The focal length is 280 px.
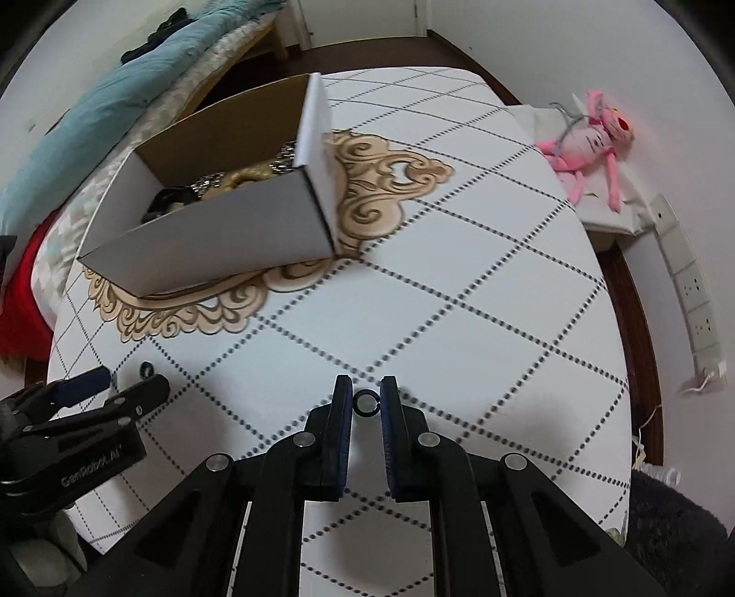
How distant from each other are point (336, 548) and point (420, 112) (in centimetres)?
33.4

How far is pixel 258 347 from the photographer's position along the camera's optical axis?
0.497 ft

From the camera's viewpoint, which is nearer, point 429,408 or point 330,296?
point 429,408

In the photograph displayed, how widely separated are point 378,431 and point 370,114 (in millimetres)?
259

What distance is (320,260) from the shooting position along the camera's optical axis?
0.167 metres

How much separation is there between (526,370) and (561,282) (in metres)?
0.062

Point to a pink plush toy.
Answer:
[593, 143]

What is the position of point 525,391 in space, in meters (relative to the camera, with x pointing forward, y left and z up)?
(0.126, -0.083, -0.041)

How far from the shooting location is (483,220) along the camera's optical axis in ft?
0.538

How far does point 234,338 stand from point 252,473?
106mm

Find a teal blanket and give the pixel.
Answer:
(92,106)

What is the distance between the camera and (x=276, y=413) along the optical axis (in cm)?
13.8

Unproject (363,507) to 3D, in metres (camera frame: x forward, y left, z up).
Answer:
(0.117, 0.001, -0.097)

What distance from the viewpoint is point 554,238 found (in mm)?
154

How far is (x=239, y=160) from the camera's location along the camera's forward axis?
0.665 feet

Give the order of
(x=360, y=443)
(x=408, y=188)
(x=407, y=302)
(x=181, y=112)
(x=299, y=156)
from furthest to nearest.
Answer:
1. (x=181, y=112)
2. (x=408, y=188)
3. (x=407, y=302)
4. (x=360, y=443)
5. (x=299, y=156)

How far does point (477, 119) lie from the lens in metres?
0.204

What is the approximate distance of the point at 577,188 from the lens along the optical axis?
457 mm

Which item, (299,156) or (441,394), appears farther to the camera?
(441,394)
